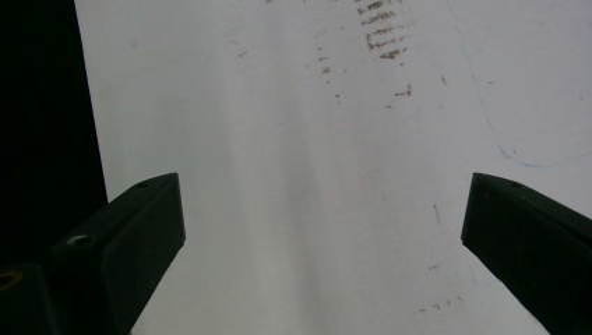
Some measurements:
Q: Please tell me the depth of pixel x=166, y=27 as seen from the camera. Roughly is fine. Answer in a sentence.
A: That's 24 cm.
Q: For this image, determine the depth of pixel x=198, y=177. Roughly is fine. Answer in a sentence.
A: That's 23 cm.
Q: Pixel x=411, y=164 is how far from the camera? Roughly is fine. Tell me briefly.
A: Roughly 23 cm from the viewpoint.
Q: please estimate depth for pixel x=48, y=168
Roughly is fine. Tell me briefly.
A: Estimated at 37 cm.
